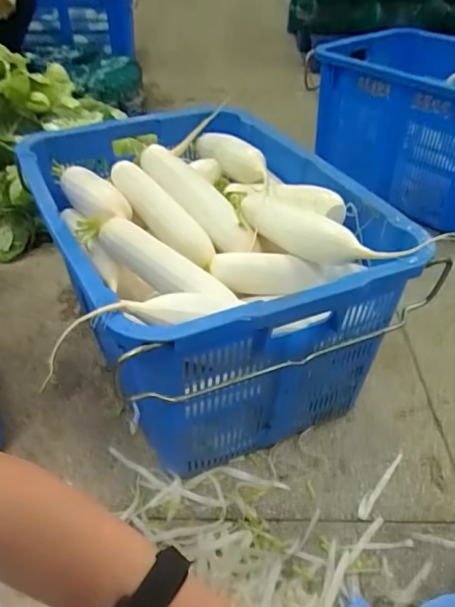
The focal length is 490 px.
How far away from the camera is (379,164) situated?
1524 mm

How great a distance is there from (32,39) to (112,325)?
8.144 feet

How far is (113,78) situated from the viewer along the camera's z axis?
2.22 m

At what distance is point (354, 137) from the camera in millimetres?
1510

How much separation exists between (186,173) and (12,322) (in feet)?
1.95

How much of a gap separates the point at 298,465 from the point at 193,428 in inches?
9.17

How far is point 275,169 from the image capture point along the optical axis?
108.0 centimetres

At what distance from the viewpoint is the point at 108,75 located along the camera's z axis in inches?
87.54

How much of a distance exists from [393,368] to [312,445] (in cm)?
26.7

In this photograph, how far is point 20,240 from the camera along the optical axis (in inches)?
55.43

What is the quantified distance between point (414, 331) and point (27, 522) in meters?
1.02

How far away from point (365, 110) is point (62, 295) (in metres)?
0.95

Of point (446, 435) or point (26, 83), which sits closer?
point (446, 435)

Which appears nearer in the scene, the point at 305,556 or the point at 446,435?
the point at 305,556

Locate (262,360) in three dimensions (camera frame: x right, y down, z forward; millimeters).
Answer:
(50, 85, 684)

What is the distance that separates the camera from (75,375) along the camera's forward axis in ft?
3.31

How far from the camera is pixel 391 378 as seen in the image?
3.291 feet

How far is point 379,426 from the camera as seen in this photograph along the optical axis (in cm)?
91.3

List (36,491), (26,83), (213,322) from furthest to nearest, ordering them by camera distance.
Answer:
(26,83)
(213,322)
(36,491)

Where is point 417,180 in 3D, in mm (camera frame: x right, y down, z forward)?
(544, -334, 1477)

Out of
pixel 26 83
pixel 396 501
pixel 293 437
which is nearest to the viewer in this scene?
pixel 396 501

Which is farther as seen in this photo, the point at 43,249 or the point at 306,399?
the point at 43,249

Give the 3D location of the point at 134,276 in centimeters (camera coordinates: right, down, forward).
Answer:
(-14.4, -3.6, 77.1)
